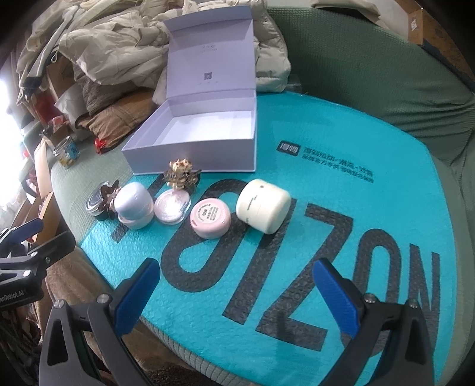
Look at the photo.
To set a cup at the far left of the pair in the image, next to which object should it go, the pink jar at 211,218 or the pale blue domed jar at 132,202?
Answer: The pale blue domed jar
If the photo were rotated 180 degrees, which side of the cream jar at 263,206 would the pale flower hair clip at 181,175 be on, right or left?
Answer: Right
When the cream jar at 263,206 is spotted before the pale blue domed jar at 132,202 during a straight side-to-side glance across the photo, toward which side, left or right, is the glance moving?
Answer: Left
